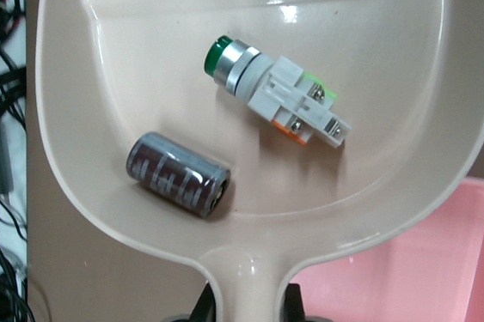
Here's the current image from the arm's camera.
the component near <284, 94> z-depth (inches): 7
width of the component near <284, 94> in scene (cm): 3
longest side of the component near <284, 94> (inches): 4
